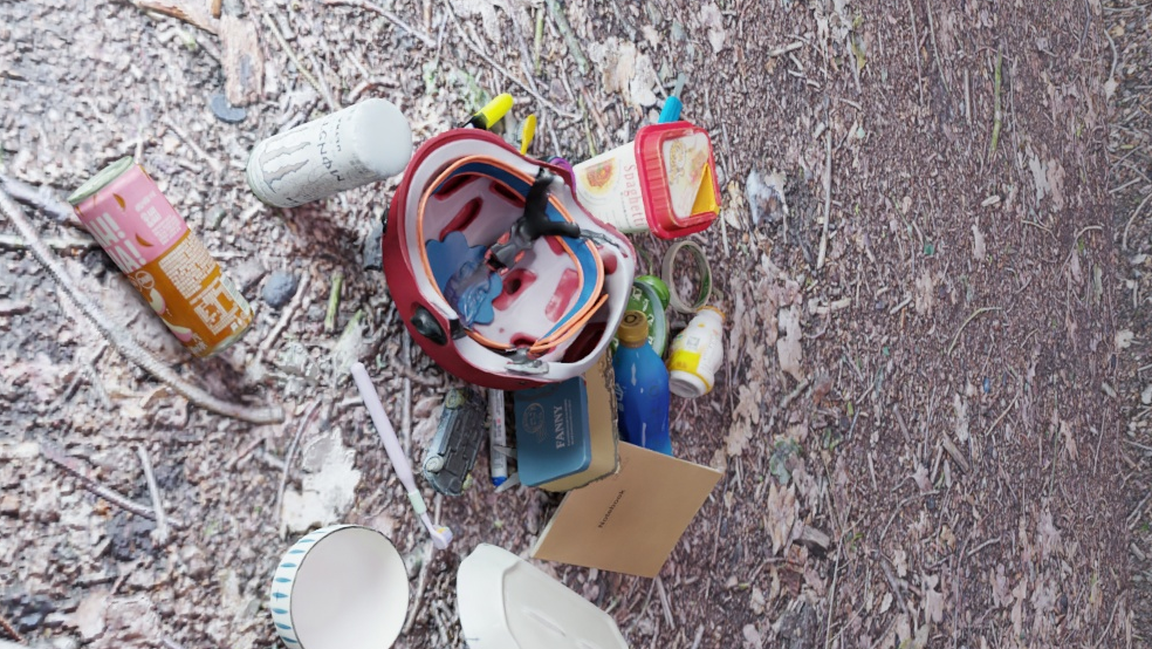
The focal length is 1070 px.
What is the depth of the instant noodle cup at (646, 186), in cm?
113.6
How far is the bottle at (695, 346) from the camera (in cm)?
124.6
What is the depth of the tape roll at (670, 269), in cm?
128.0
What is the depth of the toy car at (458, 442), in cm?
99.6
